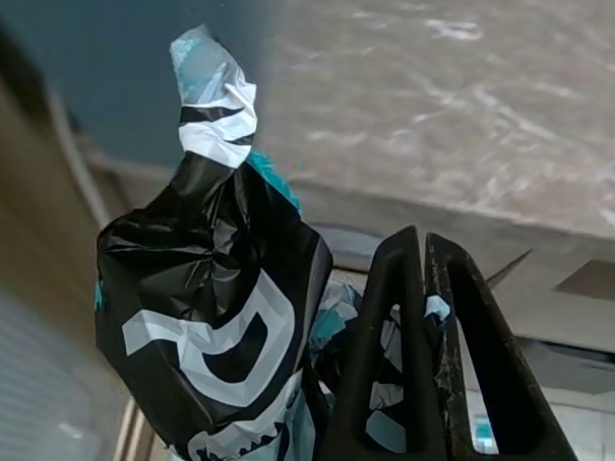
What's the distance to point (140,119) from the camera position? 35.5 centimeters
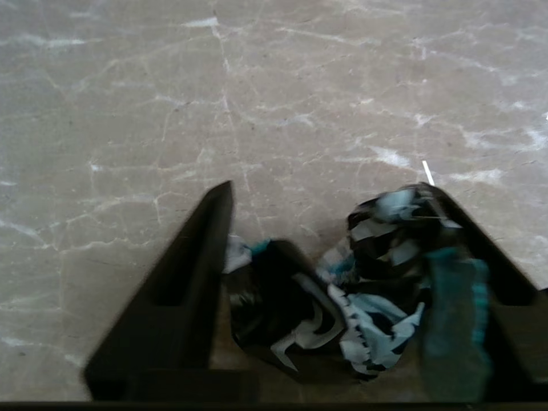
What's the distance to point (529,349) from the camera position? 6.8 centimeters
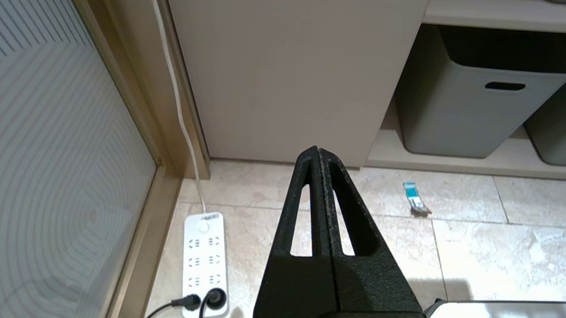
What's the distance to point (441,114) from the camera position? 73.8 centimeters
